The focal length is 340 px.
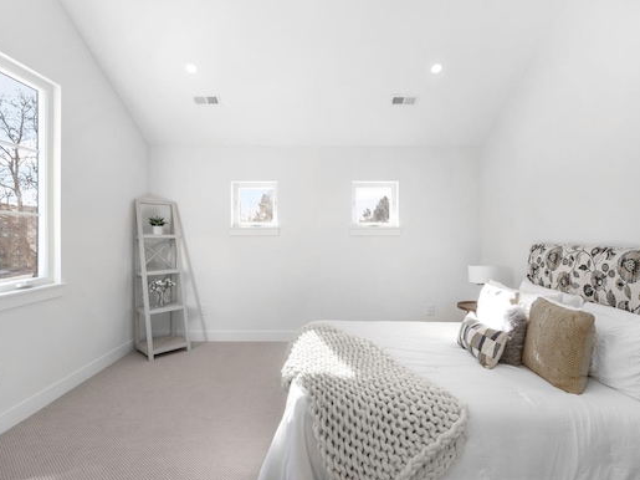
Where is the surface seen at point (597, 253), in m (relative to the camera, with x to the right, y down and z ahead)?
(1.72, 0.08, 2.10)

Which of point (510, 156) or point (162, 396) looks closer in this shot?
point (162, 396)

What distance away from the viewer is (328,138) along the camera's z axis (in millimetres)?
3723

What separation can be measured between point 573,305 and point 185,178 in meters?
3.69

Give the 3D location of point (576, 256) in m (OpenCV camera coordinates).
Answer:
(1.71, 0.11, 2.26)

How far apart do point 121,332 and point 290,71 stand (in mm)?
2986

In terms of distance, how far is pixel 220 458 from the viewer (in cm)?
189

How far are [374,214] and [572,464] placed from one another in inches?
112

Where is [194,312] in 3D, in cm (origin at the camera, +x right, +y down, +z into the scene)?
(-142, 82, 386)

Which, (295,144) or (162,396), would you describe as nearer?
(162,396)

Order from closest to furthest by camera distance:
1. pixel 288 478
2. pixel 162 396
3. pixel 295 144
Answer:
pixel 288 478 → pixel 162 396 → pixel 295 144

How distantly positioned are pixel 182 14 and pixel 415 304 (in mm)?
3500

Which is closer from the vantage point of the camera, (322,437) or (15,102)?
(322,437)

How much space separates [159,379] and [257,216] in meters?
1.89

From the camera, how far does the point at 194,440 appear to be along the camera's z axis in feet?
6.72

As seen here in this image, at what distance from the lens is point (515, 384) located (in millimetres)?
1598

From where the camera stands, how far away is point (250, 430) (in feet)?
7.05

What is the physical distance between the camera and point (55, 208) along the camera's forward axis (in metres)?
2.53

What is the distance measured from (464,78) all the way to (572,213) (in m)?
1.48

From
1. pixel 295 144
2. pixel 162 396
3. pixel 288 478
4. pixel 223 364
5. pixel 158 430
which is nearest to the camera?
pixel 288 478

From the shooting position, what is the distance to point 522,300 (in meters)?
2.06

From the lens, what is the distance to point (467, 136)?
12.0 ft

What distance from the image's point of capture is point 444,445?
1.32 m
